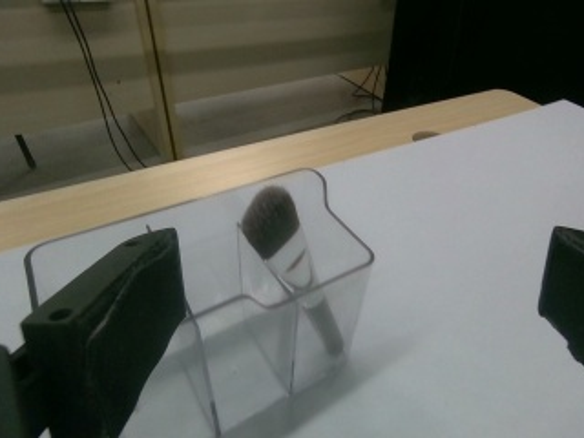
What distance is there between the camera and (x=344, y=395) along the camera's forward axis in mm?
217

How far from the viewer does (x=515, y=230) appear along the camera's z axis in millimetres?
328

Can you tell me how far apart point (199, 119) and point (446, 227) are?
166.1 centimetres

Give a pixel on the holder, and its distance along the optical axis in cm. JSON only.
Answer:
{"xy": [210, 311], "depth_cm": 13.7}

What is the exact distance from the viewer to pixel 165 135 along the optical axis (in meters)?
1.49

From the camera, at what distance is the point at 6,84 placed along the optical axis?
1.13 m

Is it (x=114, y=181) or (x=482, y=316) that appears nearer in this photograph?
(x=482, y=316)

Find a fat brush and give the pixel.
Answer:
(294, 265)

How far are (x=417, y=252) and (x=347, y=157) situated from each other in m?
0.17

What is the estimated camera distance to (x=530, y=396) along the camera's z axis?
21.7 cm

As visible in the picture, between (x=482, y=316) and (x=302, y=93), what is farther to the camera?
(x=302, y=93)

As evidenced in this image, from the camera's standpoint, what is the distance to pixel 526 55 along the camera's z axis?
3.652ft

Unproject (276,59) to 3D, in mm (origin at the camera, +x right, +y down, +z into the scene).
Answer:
(-59, -625, 1555)

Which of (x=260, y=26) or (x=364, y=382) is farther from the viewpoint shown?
(x=260, y=26)

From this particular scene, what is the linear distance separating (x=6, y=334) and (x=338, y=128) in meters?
0.39

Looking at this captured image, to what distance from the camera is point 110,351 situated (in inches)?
2.55

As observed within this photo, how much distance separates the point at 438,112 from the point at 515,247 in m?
0.30

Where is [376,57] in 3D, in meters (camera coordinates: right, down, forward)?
(0.398, -0.757, 1.825)

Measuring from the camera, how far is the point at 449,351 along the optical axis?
238 millimetres
